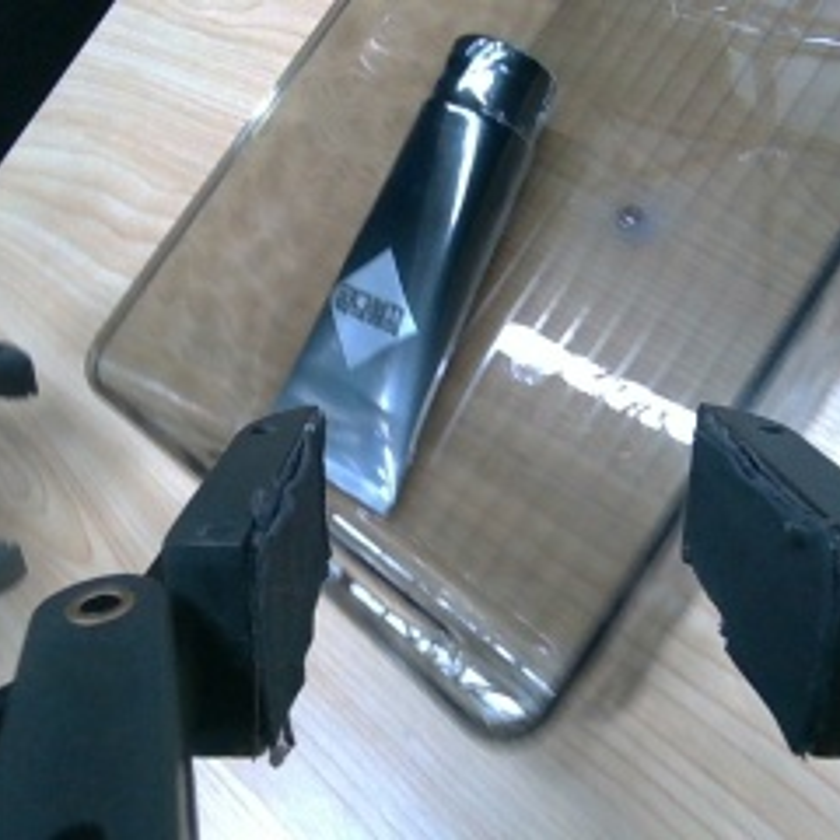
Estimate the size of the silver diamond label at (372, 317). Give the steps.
Actual size ≈ 2.6 cm
Opposite edges: (358, 271), (382, 348)
Size in the image = √((382 − 358)² + (348 − 271)²) = 81 px
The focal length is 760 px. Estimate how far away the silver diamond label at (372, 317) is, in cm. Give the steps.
Distance = focal length × actual size / size in the image = 760 × 2.6 / 81 = 24.4 cm
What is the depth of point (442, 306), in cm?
23.1
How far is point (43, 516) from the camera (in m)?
0.306
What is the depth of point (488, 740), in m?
0.207
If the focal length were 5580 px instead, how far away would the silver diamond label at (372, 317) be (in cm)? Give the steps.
Distance = focal length × actual size / size in the image = 5580 × 2.6 / 81 = 179.1 cm
